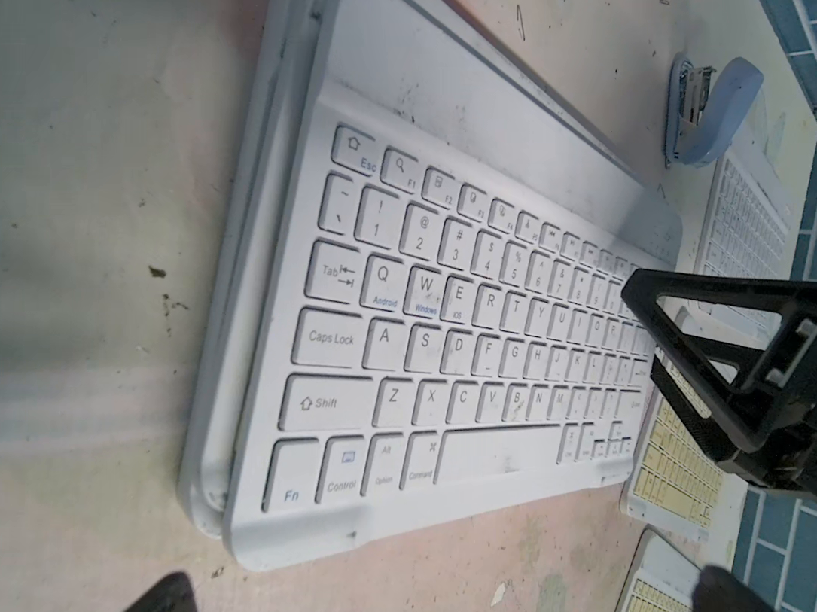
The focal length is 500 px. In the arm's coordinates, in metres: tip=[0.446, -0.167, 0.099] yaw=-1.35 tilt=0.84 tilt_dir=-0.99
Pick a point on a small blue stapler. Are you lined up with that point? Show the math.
Small blue stapler: at (707, 111)
Where the gripper would land if it went straight down: (290, 457)
Gap right in the image: about 0.272 m
Gap up in the image: about 0.102 m
Image right, in the arm's axes = (cos(yaw), sin(yaw)) = (cos(-1.35), sin(-1.35)) = (0.219, -0.976)
Image up, in the arm's axes = (-sin(yaw), cos(yaw)) = (0.976, 0.219)
Move = gap right * image right + gap up * image up = 0.272 * (0.219, -0.976) + 0.102 * (0.976, 0.219) = (0.159, -0.243) m
Target = tip + move = (0.446, -0.167) + (0.159, -0.243) = (0.605, -0.410) m
Distance to move = sqrt(0.159^2 + (-0.243)^2) = 0.290 m
Lined up (within 0.02 m)? 0.290 >= 0.02, so no
